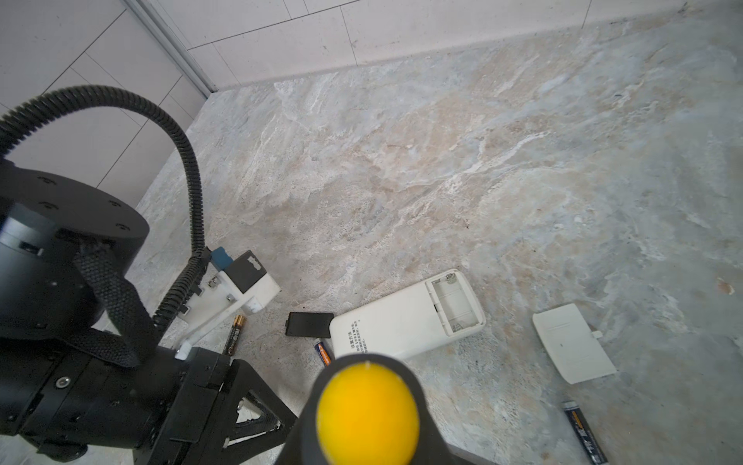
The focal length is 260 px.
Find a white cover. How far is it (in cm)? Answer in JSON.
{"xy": [573, 342], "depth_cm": 19.7}
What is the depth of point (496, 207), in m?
0.26
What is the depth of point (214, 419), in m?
0.16
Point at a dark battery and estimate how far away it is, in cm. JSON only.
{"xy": [584, 432], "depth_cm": 17.0}
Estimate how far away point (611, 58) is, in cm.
29.2
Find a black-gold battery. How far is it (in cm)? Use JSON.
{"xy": [235, 334], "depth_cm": 29.7}
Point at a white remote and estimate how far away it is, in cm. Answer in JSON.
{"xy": [401, 322], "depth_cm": 23.0}
